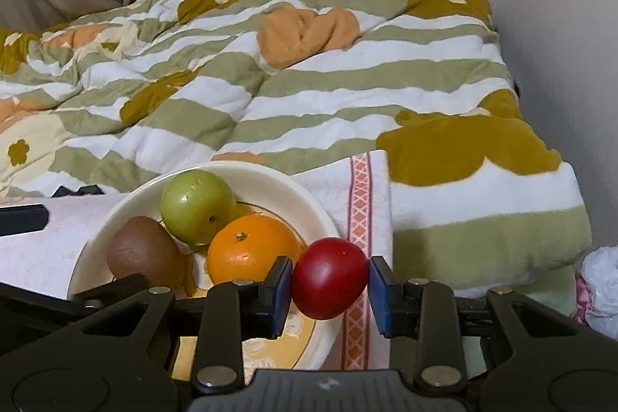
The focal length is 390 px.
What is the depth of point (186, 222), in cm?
24.5
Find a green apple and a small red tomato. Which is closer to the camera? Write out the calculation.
Green apple: pixel (198, 204), depth: about 24.5 cm
Small red tomato: pixel (329, 279), depth: about 13.0 cm
Comparison: 13.0 < 24.5
Closer to the camera: small red tomato
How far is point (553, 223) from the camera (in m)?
0.354
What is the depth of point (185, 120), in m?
0.610
